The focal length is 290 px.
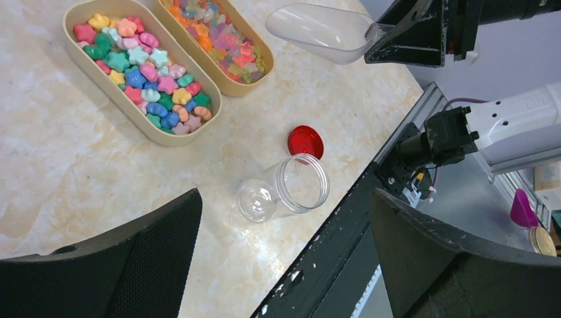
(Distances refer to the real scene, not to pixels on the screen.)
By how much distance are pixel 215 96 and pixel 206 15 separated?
0.444 feet

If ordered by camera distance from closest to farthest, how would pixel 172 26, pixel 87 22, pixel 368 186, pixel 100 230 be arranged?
pixel 100 230 → pixel 87 22 → pixel 172 26 → pixel 368 186

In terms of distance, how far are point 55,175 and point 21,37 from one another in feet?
0.530

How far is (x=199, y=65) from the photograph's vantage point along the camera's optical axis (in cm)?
39.6

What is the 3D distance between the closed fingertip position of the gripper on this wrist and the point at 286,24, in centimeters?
22.2

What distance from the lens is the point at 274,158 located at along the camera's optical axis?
0.439 m

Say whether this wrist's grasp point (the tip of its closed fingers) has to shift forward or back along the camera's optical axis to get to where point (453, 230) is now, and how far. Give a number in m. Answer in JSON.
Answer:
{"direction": "back", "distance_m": 0.058}

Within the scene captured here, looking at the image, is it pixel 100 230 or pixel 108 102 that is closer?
pixel 100 230

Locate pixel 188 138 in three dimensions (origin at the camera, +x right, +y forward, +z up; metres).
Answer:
(-0.116, 0.343, 0.025)

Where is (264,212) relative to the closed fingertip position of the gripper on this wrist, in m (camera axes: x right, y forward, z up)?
(-0.028, 0.247, -0.054)

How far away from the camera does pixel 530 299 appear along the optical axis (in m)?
0.054

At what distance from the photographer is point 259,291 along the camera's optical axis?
36.5cm

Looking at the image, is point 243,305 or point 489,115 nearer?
point 243,305

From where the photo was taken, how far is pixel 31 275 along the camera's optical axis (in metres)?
0.049

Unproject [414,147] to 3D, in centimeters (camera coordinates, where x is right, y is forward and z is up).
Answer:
(24.7, 54.4, 2.2)

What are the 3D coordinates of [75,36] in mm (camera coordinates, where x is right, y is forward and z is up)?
(-243, 329, 142)

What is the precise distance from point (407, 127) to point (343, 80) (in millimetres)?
187

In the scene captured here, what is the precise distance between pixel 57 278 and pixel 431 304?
0.096 m

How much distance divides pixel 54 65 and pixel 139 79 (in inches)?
3.58

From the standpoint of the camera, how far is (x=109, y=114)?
0.335 metres

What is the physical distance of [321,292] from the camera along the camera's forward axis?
40.6 cm

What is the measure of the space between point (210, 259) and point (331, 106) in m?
0.345

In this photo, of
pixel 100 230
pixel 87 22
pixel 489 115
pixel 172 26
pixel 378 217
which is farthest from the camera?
pixel 489 115

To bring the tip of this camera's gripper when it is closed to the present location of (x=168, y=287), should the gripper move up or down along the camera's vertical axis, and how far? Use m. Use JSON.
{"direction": "down", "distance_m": 0.029}

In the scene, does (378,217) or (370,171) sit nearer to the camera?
(378,217)

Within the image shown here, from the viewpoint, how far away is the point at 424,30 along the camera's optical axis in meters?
0.256

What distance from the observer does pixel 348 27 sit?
0.304 m
